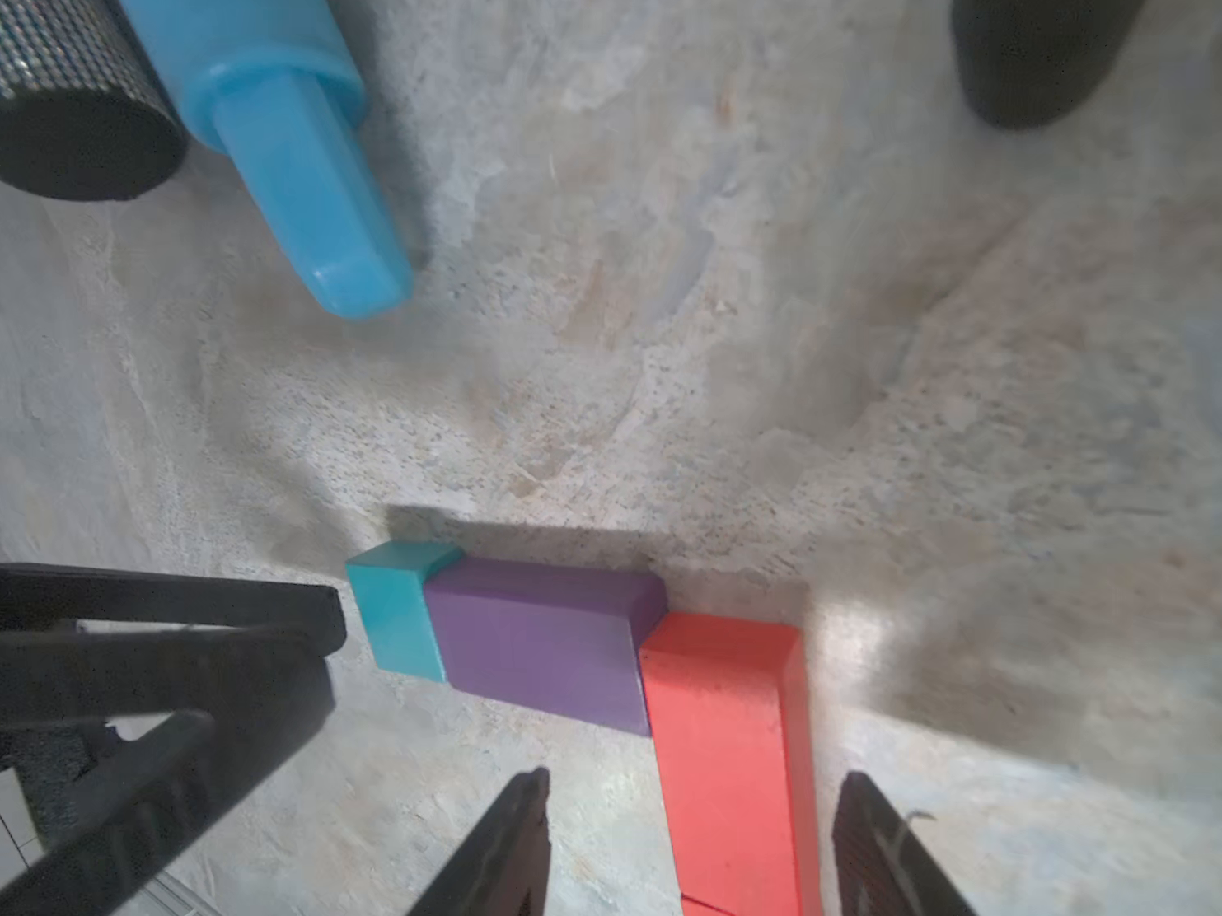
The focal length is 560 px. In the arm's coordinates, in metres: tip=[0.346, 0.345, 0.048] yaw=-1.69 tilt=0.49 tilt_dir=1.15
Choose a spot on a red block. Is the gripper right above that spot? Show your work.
Red block: at (724, 710)
Going straight down, the gripper lands at: (724, 738)
Error right in the image ≈ 0.000 m
Error up in the image ≈ 0.006 m
Image right, in the arm's axes = (cos(yaw), sin(yaw)) = (cos(-1.69), sin(-1.69)) = (-0.119, -0.993)
Image up, in the arm's axes = (-sin(yaw), cos(yaw)) = (0.993, -0.119)
Move = error right × image right + error up × image up = 0.000 × (-0.119, -0.993) + 0.006 × (0.993, -0.119) = (0.006, -0.001) m
Goal = tip + move = (0.346, 0.345) + (0.006, -0.001) = (0.352, 0.344) m
Length of the move = √(0.006² + (-0.001)²) = 0.006 m
Lined up (within 0.02 m)? 0.006 < 0.02, so yes
